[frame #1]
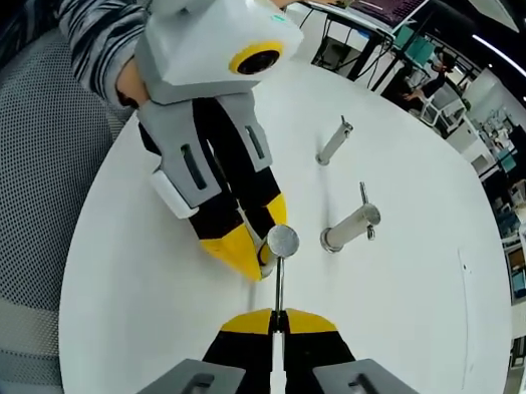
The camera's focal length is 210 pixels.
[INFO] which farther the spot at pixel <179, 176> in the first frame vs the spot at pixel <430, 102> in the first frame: The spot at pixel <430, 102> in the first frame
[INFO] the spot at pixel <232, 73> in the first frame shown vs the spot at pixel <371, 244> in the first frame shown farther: The spot at pixel <371, 244> in the first frame shown
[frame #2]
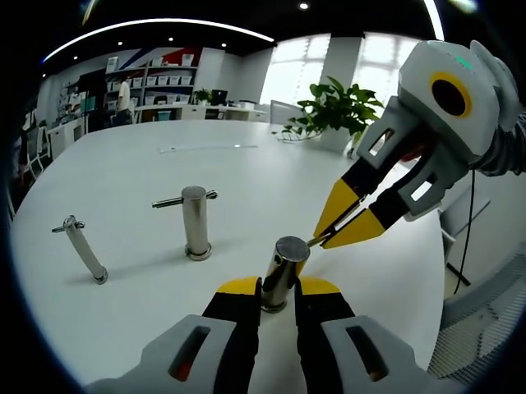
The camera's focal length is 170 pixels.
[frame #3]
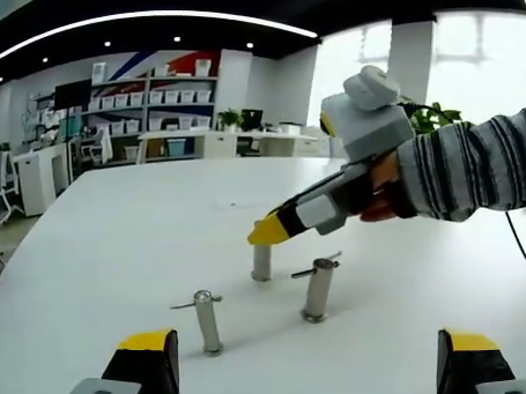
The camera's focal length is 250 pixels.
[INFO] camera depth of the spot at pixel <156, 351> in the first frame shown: 113 mm
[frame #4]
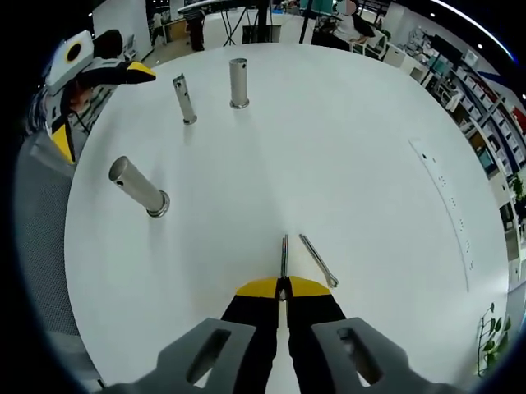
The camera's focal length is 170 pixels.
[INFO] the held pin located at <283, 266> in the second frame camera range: 90 mm
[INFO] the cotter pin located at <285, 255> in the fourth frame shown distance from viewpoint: 130 mm
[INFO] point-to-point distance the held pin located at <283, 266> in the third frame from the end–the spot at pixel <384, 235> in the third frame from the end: 232 mm
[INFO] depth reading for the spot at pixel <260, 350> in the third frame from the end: 86 mm
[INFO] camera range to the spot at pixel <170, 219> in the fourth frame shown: 133 mm
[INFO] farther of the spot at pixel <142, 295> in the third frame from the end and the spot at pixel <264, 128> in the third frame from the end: The spot at pixel <264, 128> in the third frame from the end
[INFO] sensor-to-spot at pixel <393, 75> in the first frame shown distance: 1506 mm
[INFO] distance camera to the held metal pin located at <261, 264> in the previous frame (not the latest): 270 mm
